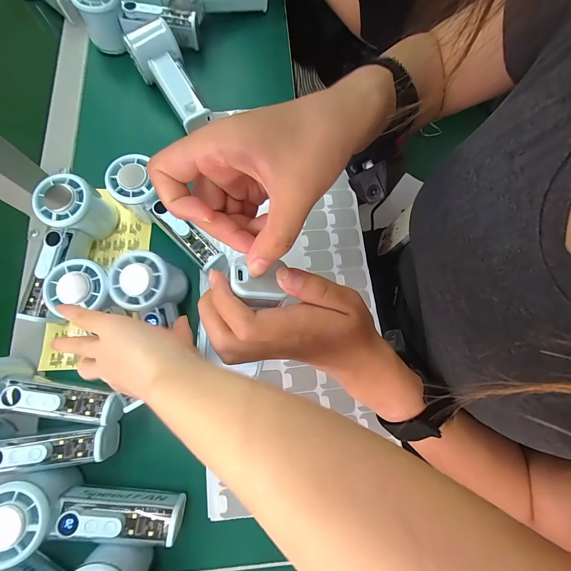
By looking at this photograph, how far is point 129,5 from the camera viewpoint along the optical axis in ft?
1.22

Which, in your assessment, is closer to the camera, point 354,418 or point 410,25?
point 354,418

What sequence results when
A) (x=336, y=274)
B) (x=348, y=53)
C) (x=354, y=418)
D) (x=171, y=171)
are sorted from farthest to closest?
1. (x=348, y=53)
2. (x=336, y=274)
3. (x=354, y=418)
4. (x=171, y=171)

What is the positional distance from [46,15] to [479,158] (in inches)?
26.98

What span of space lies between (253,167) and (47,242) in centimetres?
26.9

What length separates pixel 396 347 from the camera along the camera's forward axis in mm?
277

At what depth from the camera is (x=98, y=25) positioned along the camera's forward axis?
0.37 metres

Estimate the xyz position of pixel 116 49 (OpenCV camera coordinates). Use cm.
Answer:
(-23.8, -33.3, 39.9)

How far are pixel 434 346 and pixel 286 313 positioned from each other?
15.1 cm

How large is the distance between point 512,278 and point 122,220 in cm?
39.1

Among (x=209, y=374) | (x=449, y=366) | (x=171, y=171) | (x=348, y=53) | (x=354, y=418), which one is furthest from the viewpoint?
(x=348, y=53)

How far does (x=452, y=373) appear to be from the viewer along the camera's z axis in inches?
8.91

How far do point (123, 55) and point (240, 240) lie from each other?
42.2cm

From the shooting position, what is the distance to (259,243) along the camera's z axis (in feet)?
0.54

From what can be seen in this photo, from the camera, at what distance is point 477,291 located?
205mm

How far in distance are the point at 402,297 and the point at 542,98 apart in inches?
9.43

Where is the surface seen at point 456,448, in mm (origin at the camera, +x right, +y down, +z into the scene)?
(149, 142, 246)

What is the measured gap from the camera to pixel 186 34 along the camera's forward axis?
390 mm

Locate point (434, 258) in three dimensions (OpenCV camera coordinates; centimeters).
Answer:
(12.7, -2.3, 24.1)

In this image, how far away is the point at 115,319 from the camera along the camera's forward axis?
213mm

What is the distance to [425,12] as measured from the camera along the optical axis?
505mm

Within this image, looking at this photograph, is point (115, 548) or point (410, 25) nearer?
point (115, 548)

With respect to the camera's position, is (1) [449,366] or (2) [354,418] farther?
(2) [354,418]
